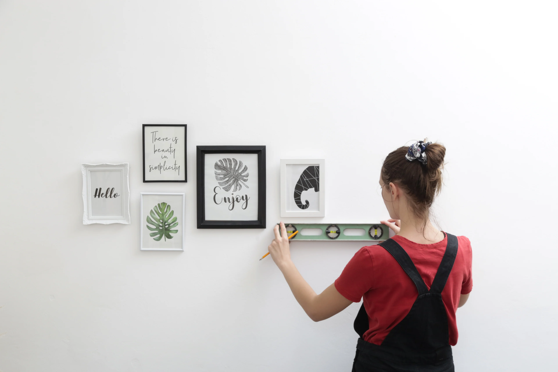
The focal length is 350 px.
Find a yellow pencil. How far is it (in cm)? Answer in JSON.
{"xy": [289, 238], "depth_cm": 142.9}
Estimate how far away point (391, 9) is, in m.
1.45
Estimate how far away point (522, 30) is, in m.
1.46
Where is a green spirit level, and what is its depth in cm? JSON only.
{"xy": [338, 231], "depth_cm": 144.4}
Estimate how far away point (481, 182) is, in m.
1.47
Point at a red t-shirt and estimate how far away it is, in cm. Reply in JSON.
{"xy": [398, 284], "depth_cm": 103.5}
